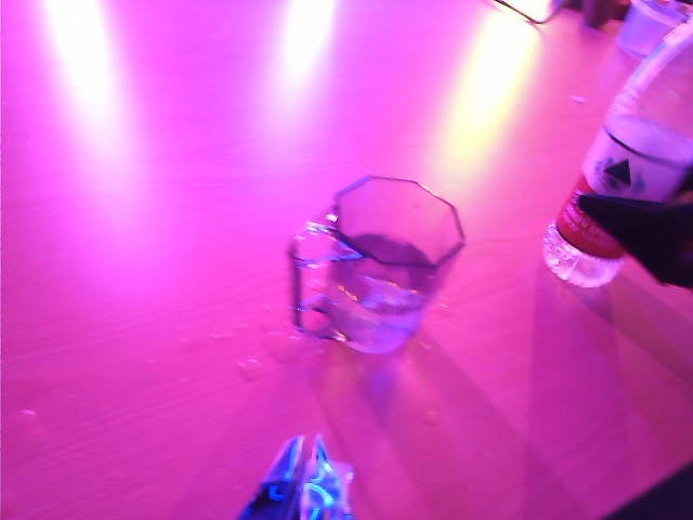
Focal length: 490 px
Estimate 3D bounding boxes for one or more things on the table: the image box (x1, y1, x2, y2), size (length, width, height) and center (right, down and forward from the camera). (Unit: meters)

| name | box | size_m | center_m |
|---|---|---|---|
| clear glass mug | [289, 177, 465, 353] | [0.109, 0.078, 0.104] | [0.008, 0.006, 0.332] |

